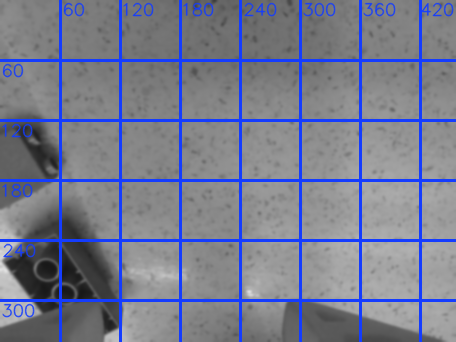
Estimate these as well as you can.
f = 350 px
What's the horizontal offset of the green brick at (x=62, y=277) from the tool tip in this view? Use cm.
Left: 6.7 cm.

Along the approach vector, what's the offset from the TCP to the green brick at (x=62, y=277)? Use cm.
Approx. 7.6 cm.

